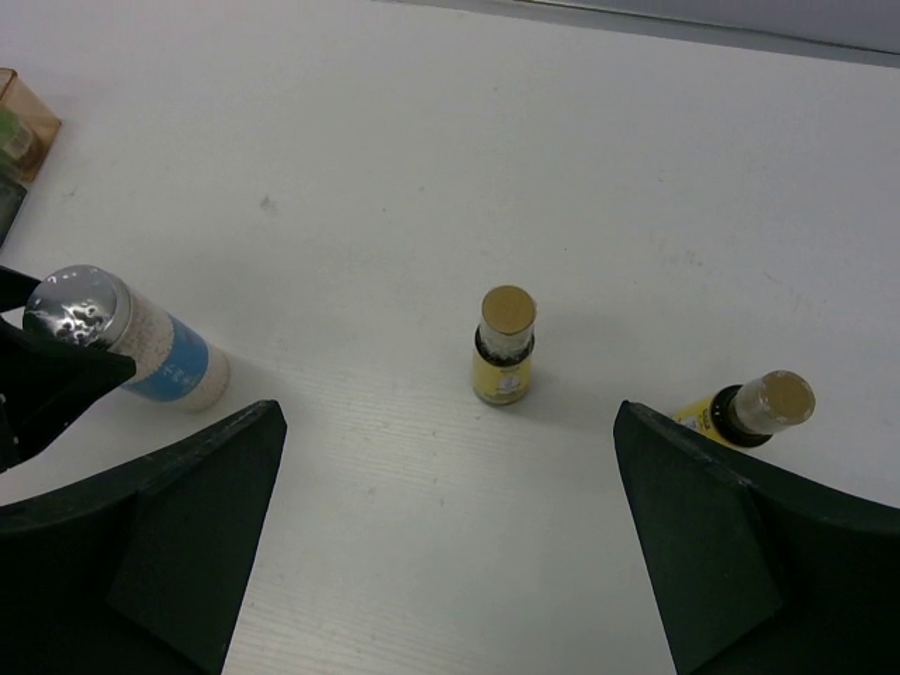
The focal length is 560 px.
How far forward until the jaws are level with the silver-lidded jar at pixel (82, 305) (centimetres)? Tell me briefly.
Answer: About 13.1 cm.
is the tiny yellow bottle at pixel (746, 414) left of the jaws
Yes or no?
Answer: no
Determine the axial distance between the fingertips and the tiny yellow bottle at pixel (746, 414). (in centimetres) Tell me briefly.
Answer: I'd say 7.5 cm.
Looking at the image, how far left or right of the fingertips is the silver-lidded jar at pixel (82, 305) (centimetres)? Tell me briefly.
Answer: My estimate is 20.4 cm to the left.
